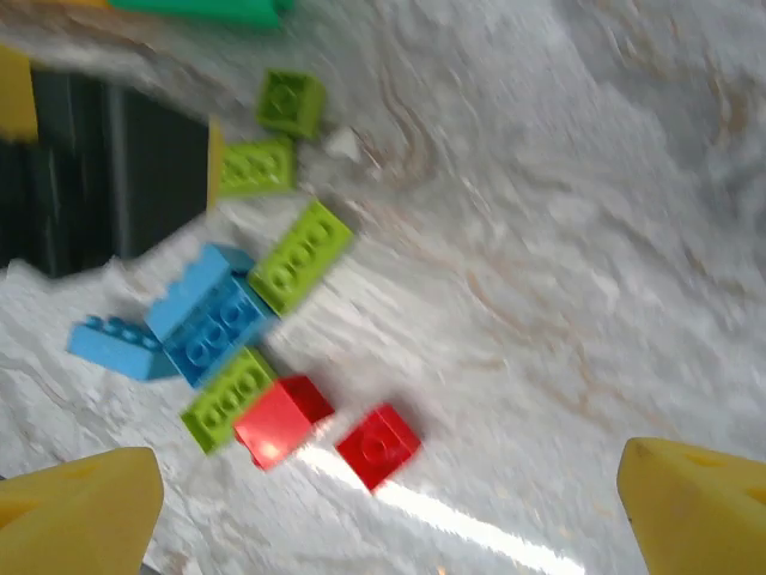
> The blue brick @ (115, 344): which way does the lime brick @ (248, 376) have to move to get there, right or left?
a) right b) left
b)
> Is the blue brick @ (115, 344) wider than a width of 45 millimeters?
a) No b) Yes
a)
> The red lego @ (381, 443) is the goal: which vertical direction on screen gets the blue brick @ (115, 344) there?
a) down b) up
a)
